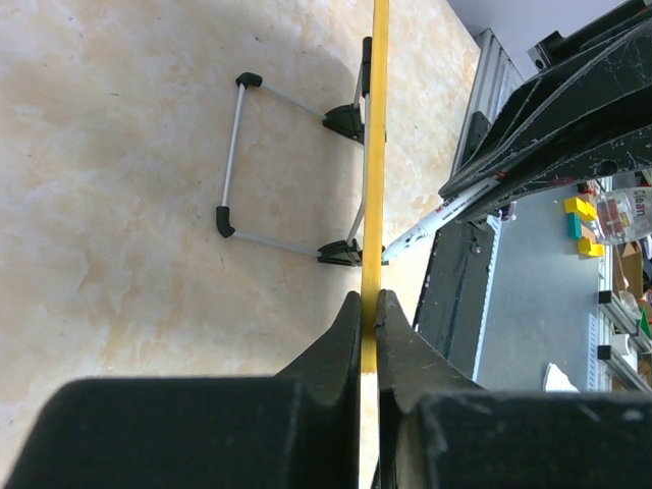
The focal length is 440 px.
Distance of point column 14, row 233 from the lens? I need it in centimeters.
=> about 28.4 centimeters
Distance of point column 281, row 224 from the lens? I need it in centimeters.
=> about 40.8 centimeters
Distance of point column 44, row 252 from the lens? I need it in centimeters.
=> about 29.1 centimeters
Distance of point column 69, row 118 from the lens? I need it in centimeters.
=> about 31.5 centimeters
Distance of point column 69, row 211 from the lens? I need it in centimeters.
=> about 30.4 centimeters
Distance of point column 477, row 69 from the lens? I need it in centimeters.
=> about 72.2 centimeters
